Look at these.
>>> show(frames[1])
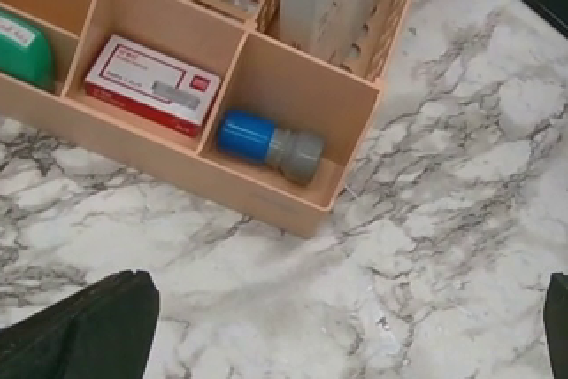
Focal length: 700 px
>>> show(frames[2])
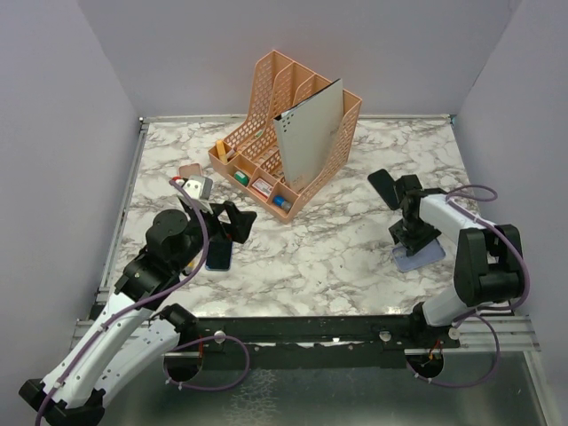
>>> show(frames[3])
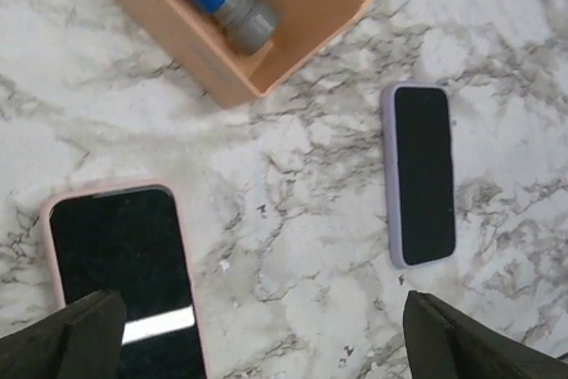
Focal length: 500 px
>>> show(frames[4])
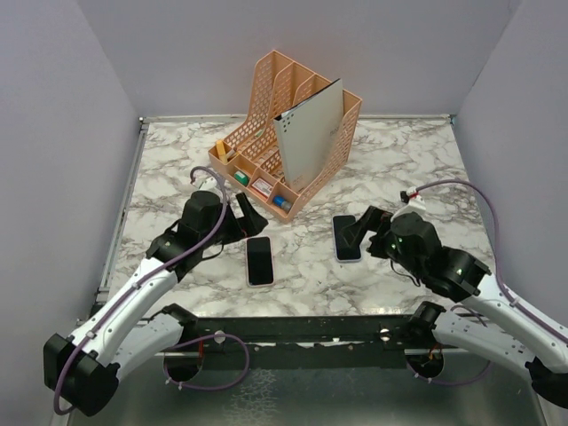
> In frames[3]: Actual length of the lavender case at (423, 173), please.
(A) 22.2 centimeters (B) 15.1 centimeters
B
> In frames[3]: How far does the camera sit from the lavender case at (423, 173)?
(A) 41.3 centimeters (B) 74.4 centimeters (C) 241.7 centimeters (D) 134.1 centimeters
A
